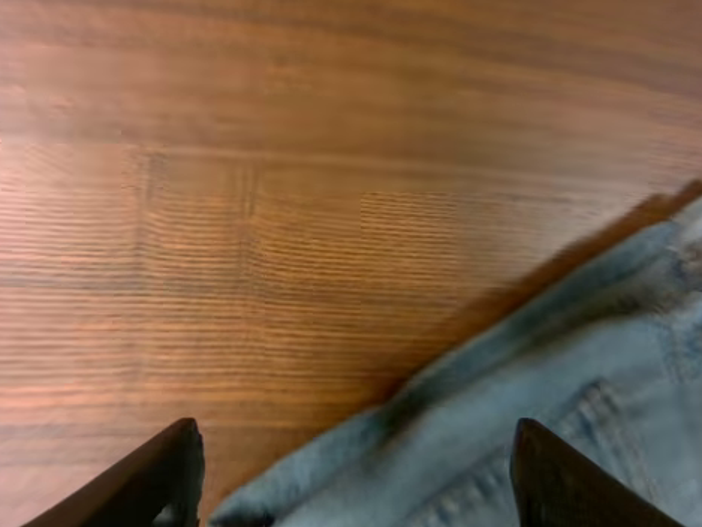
How big is the sideways gap from the hand to the jeans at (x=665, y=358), and which way?
Options: left 5.3 inches | right 5.3 inches
Answer: right 5.3 inches
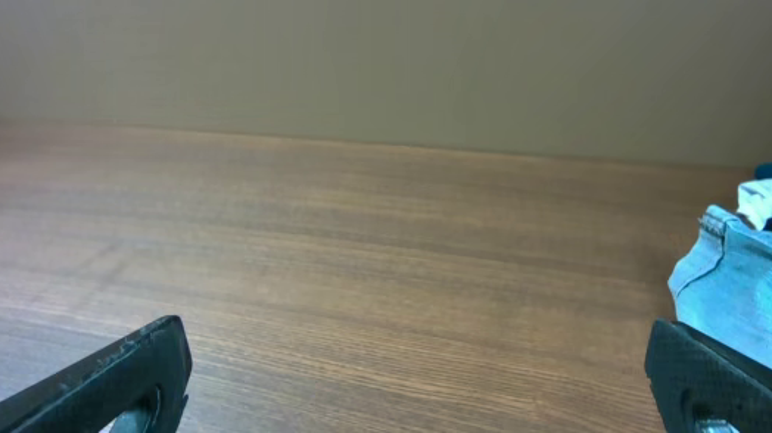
How big is the sideways gap from the hand to the jeans at (x=762, y=295), and which way?
Options: left 7.9 inches | right 7.9 inches
Answer: right 7.9 inches
